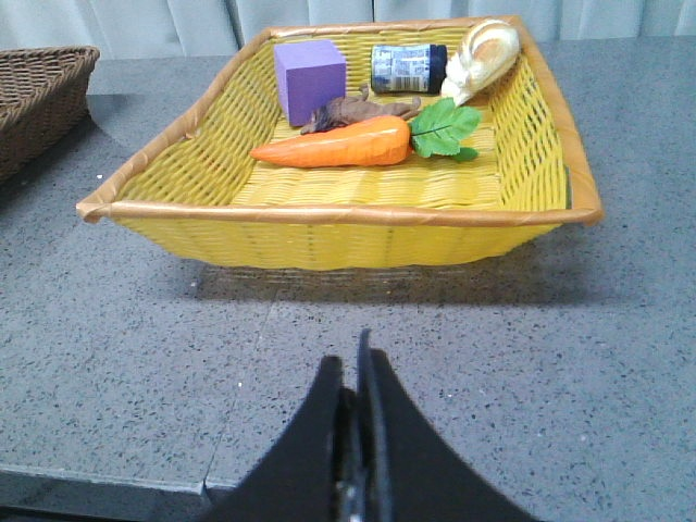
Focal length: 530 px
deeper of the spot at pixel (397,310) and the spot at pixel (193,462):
the spot at pixel (397,310)
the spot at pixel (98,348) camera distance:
33.5 centimetres
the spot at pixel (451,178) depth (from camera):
43.7 centimetres
